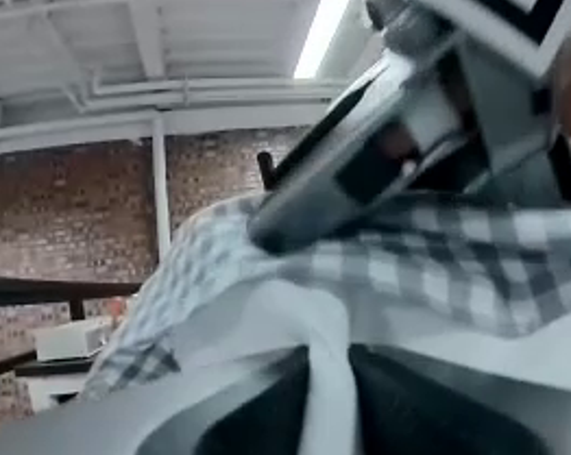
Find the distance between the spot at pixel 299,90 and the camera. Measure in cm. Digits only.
307.6
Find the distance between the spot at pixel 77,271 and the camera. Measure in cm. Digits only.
277.5
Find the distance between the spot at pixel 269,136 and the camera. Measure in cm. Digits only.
329.1
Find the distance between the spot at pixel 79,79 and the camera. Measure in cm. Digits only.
244.3
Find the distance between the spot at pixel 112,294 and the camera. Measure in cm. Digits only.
178.2
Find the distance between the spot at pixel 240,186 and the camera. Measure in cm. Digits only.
315.7
